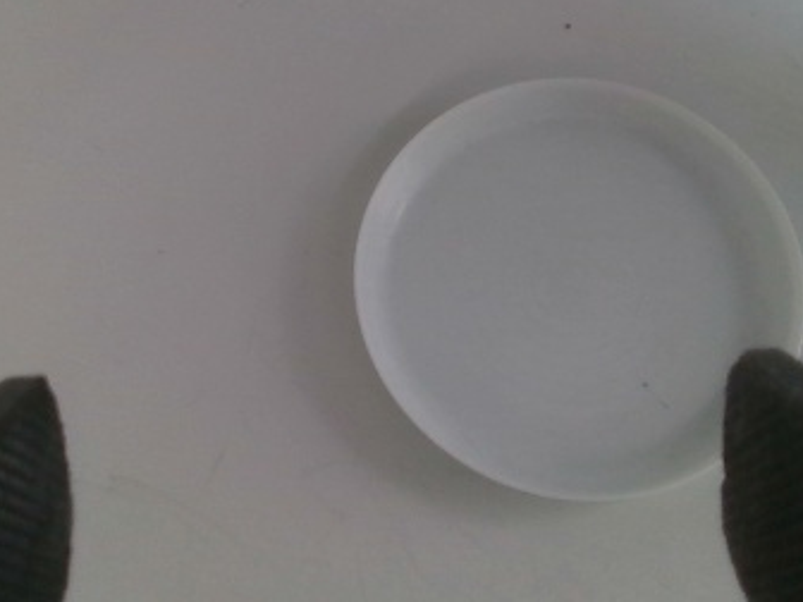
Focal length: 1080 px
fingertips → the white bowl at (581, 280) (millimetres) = 354
